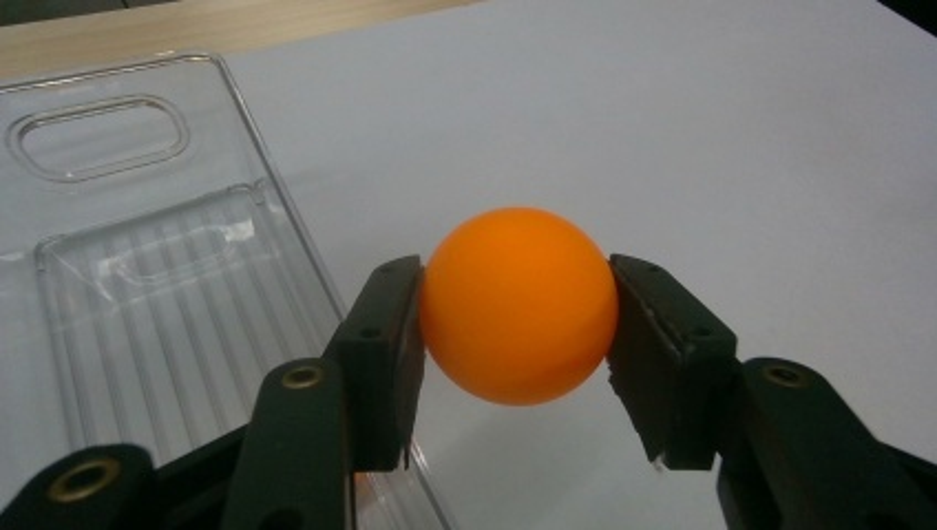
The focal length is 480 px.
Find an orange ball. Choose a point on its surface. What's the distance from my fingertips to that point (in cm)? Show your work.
Where the fingertips would meet: pixel (509, 297), depth ≈ 11.4 cm
Orange ball: pixel (518, 297), depth ≈ 7.0 cm
Ahead = object depth − fingertip depth = 7.0 − 11.4 = -4.4 cm
Right of the fingertips ≈ -0.2 cm
Down from the fingertips ≈ -0.3 cm
Straight-line distance = √(ahead² + right² + down²) = √((-4.4)² + (-0.2)² + (-0.3)²) = 4.4 cm
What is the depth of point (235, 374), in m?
0.190
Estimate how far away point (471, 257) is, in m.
0.075
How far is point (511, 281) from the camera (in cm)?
7.1
